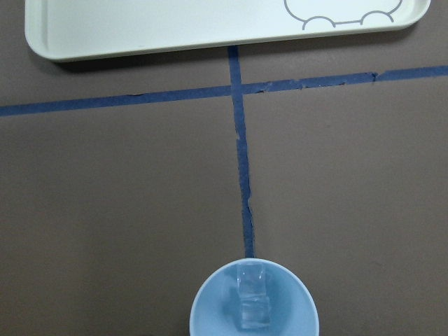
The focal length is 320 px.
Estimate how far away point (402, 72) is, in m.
0.296
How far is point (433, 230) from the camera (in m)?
0.276
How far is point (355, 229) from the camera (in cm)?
27.9
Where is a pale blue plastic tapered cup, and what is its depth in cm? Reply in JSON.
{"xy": [213, 318], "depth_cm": 22.9}
